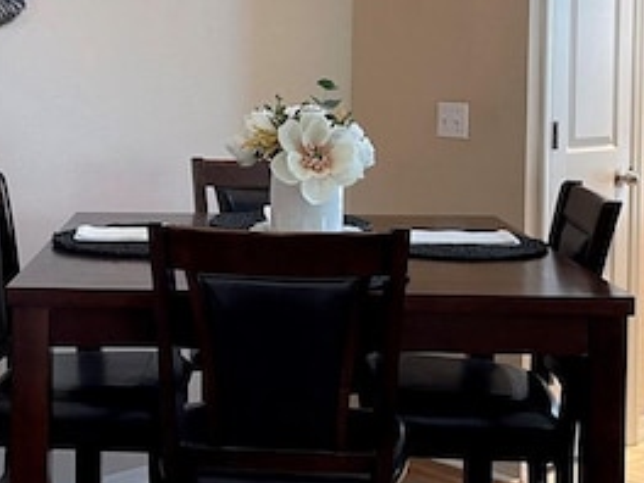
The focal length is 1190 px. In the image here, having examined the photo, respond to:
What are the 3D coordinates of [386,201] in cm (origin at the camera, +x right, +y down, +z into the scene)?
(22, -14, 404)

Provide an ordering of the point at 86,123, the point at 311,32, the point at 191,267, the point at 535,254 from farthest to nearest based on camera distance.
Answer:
the point at 311,32 > the point at 86,123 > the point at 535,254 > the point at 191,267

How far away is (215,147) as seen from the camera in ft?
12.1

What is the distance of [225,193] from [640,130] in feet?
5.52

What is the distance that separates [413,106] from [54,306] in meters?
2.04

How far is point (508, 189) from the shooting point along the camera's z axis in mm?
3712

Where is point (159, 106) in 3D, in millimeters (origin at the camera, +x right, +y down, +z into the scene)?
(-480, -400, 3493)

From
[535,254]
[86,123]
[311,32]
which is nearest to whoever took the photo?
[535,254]

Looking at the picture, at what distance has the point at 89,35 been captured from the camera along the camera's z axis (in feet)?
10.7

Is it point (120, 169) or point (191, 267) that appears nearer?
point (191, 267)

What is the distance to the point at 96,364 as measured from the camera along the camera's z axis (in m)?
2.64

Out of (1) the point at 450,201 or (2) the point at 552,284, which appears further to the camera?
(1) the point at 450,201

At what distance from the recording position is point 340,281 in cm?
197

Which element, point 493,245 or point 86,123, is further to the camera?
point 86,123

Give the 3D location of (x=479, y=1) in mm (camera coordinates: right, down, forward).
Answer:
(491, -749, 3705)

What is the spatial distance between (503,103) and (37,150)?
4.69ft

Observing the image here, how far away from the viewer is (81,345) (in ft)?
7.08

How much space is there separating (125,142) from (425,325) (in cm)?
153

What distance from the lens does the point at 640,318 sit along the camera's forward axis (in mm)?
4290

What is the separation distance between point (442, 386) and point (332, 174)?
539mm

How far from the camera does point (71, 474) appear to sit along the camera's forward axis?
137 inches

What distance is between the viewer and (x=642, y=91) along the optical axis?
4.14 m

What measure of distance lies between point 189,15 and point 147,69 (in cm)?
22
